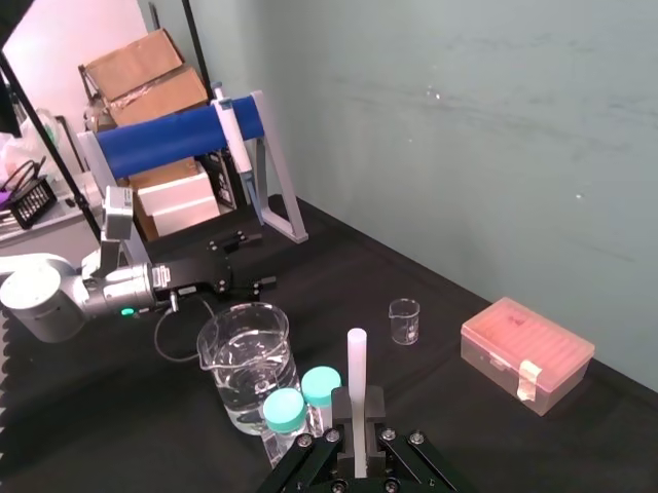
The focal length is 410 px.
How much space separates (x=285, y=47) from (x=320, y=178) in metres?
0.426

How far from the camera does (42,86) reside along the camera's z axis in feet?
7.218

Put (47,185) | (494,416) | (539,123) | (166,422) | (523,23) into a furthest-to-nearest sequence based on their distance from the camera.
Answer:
(47,185) > (539,123) > (523,23) > (166,422) > (494,416)

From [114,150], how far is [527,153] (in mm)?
701

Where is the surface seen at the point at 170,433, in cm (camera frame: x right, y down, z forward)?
(-18.7, 20.8, 46.1)

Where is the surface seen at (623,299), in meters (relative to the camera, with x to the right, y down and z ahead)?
(0.516, 0.083, 0.713)

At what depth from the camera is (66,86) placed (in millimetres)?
2250

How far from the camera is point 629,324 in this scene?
0.723 metres

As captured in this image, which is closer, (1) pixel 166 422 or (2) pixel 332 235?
(1) pixel 166 422

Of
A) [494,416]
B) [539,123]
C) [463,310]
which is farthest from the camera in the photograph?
[539,123]

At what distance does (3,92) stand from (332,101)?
953 mm

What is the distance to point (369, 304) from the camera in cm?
61.4

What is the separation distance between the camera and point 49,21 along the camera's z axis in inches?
82.56

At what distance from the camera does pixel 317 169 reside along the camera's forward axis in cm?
141.1

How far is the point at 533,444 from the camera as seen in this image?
1.329ft

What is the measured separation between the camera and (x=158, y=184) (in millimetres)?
1817

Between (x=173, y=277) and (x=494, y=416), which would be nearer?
(x=494, y=416)

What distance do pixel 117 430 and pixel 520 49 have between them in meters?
0.825

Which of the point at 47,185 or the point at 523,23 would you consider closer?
the point at 523,23

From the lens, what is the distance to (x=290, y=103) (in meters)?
1.370

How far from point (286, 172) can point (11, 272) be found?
43.9 cm

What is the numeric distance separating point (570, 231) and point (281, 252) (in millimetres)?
538

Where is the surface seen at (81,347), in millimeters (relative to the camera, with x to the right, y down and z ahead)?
(-379, 143, 606)
